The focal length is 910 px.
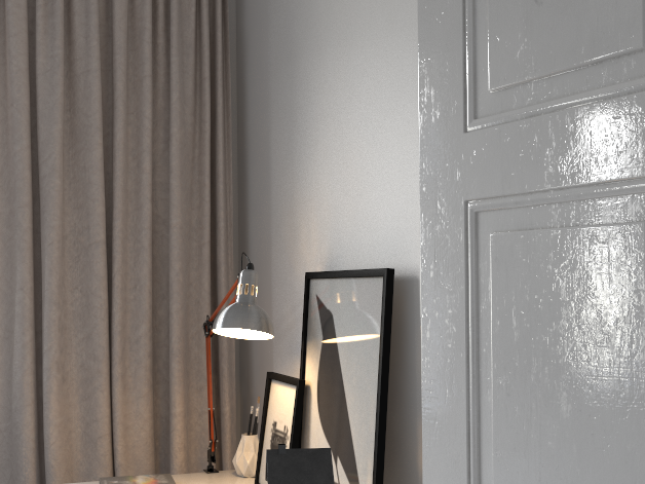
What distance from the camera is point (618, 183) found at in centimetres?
125

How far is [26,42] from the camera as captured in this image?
2.83 metres

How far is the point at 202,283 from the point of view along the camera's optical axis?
2991mm

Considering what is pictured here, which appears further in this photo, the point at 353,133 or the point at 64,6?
the point at 64,6

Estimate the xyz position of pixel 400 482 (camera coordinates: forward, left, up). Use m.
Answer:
(2.02, -0.17, -0.54)

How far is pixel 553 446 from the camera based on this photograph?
1.33 meters

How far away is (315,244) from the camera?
2.51 meters

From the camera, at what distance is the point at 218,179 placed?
3.03m

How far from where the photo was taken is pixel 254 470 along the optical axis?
2706 mm

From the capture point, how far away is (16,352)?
2.76m

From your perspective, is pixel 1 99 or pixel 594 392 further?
pixel 1 99

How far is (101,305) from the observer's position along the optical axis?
285cm

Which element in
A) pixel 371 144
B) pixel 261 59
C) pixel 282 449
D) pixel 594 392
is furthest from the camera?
pixel 261 59

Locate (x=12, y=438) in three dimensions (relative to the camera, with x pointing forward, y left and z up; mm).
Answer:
(2757, 956, -605)

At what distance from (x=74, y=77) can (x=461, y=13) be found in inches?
67.3

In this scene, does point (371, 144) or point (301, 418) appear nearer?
point (371, 144)

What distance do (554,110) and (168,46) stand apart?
195cm

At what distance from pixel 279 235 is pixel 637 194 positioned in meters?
1.65

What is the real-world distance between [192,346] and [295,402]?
0.72 metres

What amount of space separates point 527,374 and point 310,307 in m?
1.07

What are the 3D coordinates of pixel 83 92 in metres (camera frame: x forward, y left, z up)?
(2.89, 0.76, 0.47)

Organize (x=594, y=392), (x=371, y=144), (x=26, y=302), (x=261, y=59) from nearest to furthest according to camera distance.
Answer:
1. (x=594, y=392)
2. (x=371, y=144)
3. (x=26, y=302)
4. (x=261, y=59)

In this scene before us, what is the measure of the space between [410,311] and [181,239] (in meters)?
1.16
